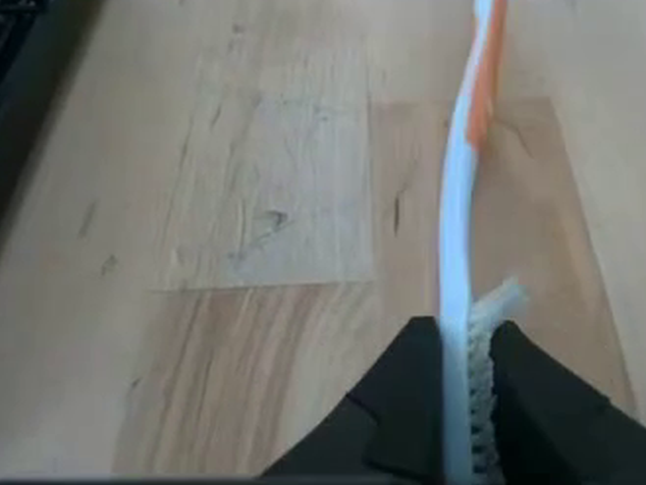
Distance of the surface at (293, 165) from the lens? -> Approximately 112 mm.
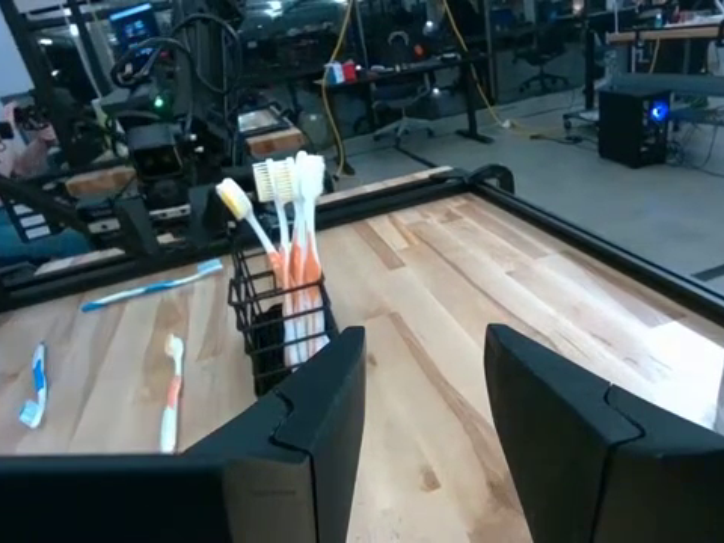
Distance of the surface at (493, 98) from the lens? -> Approximately 4766 mm.
